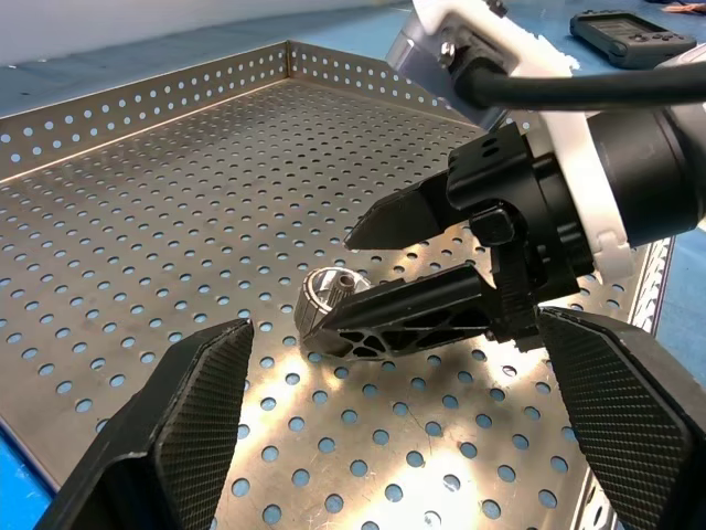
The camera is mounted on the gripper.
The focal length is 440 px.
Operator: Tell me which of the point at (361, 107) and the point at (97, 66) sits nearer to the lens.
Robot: The point at (361, 107)
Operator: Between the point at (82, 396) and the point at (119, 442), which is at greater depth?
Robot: The point at (82, 396)
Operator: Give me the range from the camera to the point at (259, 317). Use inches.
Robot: 8.1 inches
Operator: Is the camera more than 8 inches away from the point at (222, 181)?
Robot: Yes
